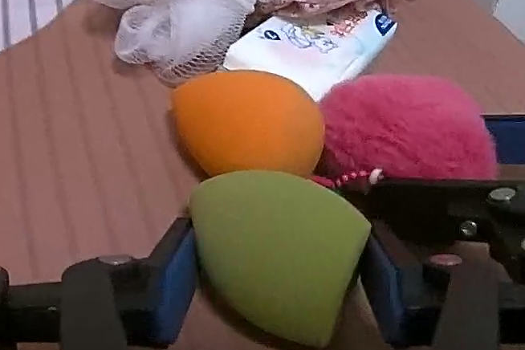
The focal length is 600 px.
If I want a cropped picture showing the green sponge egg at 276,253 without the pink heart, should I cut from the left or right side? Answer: Right
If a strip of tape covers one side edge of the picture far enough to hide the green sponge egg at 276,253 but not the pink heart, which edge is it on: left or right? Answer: Left
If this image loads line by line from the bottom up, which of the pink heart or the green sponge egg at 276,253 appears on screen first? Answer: The green sponge egg
